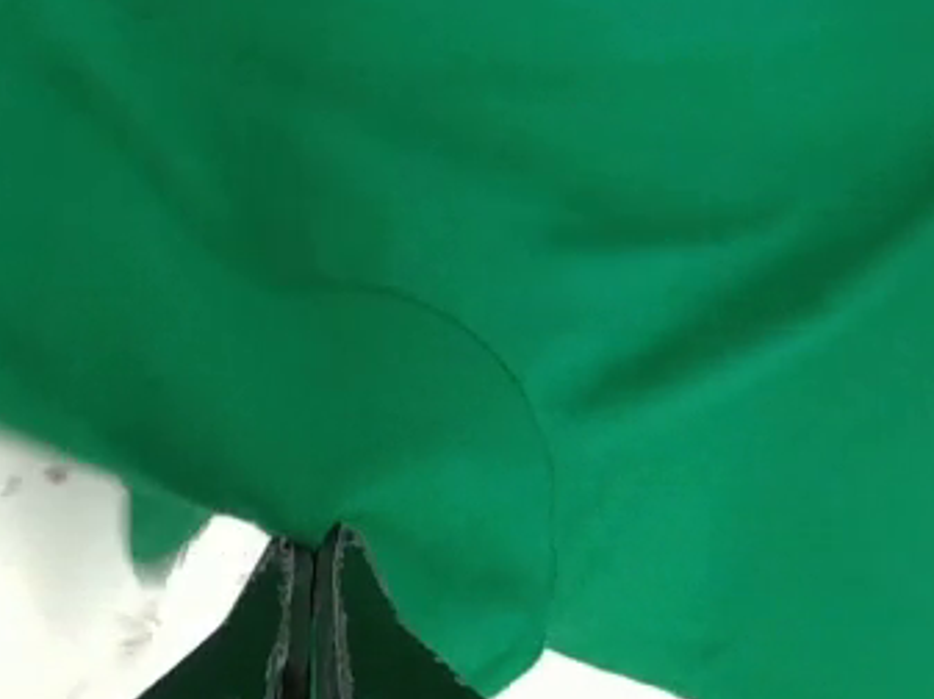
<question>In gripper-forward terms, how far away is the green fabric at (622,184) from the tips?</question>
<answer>0.167m</answer>
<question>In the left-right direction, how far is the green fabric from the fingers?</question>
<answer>right: 0.086m</answer>
